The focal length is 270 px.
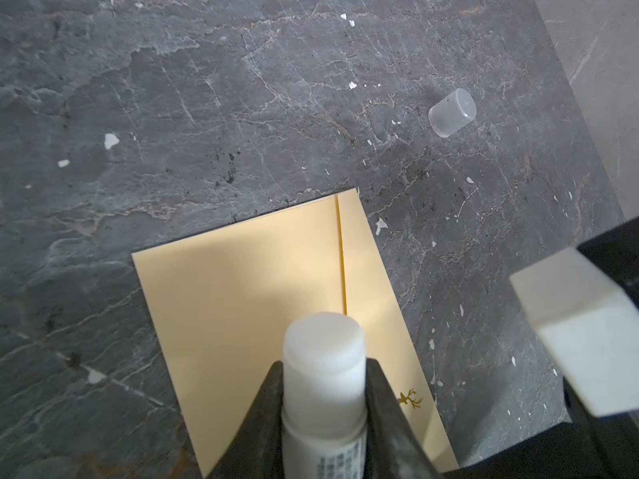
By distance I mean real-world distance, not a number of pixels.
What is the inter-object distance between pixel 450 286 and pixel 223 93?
0.567ft

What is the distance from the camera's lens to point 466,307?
0.18 metres

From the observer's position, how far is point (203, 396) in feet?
0.33

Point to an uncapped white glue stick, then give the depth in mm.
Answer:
(323,344), 70 mm

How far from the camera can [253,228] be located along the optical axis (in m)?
0.12

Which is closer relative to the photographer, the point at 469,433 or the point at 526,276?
the point at 526,276

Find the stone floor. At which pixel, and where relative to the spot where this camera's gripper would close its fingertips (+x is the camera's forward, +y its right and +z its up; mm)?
(109, 104), offset (9, -85, 96)

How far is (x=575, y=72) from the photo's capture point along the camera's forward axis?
0.45 meters

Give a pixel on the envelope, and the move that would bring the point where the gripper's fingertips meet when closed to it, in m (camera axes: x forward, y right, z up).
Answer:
[259,290], offset (0.022, -0.028, 0.026)

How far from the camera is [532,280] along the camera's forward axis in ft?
0.27

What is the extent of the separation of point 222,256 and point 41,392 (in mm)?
63

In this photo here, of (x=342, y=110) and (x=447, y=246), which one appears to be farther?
(x=447, y=246)

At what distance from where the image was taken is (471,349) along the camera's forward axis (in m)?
0.17

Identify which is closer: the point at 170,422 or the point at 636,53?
the point at 170,422

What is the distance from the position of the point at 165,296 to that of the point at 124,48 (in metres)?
0.10

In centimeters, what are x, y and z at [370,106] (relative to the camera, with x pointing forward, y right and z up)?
(17.7, 3.4, 8.4)

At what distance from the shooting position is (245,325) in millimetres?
113

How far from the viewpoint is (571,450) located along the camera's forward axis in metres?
0.10

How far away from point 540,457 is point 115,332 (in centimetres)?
16.3

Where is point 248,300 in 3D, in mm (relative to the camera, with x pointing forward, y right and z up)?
(116, -30, -24)
